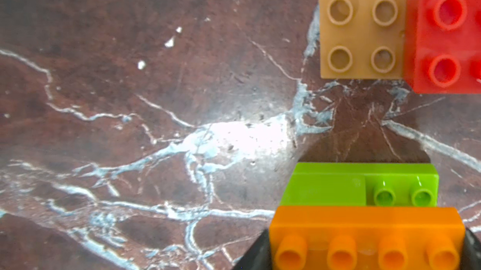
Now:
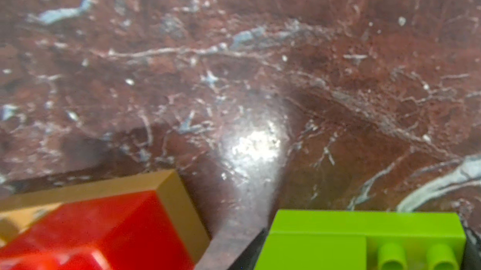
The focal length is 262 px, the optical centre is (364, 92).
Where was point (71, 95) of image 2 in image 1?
out of view
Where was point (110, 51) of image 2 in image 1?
out of view
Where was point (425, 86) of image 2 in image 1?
out of view
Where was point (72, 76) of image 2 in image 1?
out of view
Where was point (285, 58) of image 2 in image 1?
out of view
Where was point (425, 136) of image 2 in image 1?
out of view
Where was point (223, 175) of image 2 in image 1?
out of view
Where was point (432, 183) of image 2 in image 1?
out of view
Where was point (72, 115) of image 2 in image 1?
out of view
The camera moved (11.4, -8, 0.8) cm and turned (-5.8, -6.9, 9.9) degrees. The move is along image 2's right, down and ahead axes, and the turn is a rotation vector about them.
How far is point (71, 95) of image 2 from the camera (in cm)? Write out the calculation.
Match in image 1: out of view, so can't triangulate
Depth ≈ 8.0 cm
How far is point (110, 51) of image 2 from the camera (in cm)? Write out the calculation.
Match in image 1: out of view, so can't triangulate
Depth ≈ 7.5 cm
